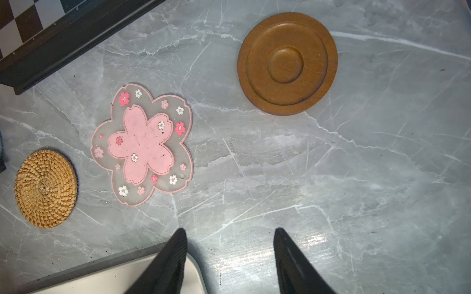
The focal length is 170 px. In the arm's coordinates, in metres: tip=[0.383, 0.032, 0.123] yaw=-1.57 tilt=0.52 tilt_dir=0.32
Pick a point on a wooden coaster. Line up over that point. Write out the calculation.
Wooden coaster: at (287, 61)
Spot straight below the gripper: (243, 188)
Error right in the image ~ 0.051 m
Error up in the image ~ 0.142 m
Image right, in the arm's axes = (cos(yaw), sin(yaw)) = (cos(-1.57), sin(-1.57)) = (0.001, -1.000)
Image up, in the arm's axes = (-sin(yaw), cos(yaw)) = (1.000, 0.001)
Move = error right * image right + error up * image up = 0.051 * (0.001, -1.000) + 0.142 * (1.000, 0.001) = (0.142, -0.051) m
New position = tip + move = (0.383, 0.032) + (0.142, -0.051) = (0.525, -0.019) m
Length of the move = sqrt(0.142**2 + (-0.051)**2) = 0.151 m
Lined up to begin with (within 0.02 m)? 0.151 >= 0.02, so no
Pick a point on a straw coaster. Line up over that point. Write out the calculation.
Straw coaster: at (46, 178)
Spot straight below the gripper: (243, 188)
Error right in the image ~ -0.289 m
Error up in the image ~ 0.005 m
Image right, in the arm's axes = (cos(yaw), sin(yaw)) = (cos(-1.57), sin(-1.57)) = (0.001, -1.000)
Image up, in the arm's axes = (-sin(yaw), cos(yaw)) = (1.000, 0.001)
Move = error right * image right + error up * image up = -0.289 * (0.001, -1.000) + 0.005 * (1.000, 0.001) = (0.005, 0.289) m
New position = tip + move = (0.383, 0.032) + (0.005, 0.289) = (0.388, 0.321) m
Length of the move = sqrt(0.005**2 + 0.289**2) = 0.289 m
Lined up to begin with (within 0.02 m)? 0.289 >= 0.02, so no
